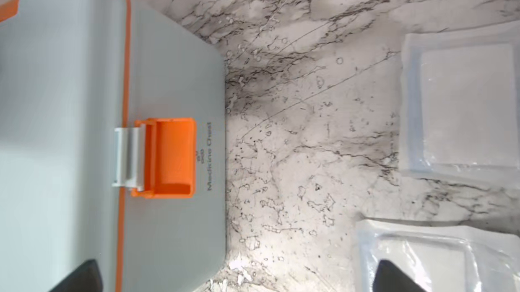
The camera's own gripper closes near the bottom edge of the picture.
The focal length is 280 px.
[request] What's the distance from the claw tips to the white latch seen at (129, 136)? (in meters)
[reply] 0.103 metres
[request] If you want to line up with the orange latch seen at (169, 133), is it a left or a right move?
[reply] Left
[request] The orange latch seen at (169, 133) — how far ahead of the fingertips along the approach axis? (in meters)
[reply] 0.087 metres
[request] wrist camera vertical offset from the tool axis to the orange latch seen at (169, 133)
(in meters)
[reply] Up by 0.004 metres
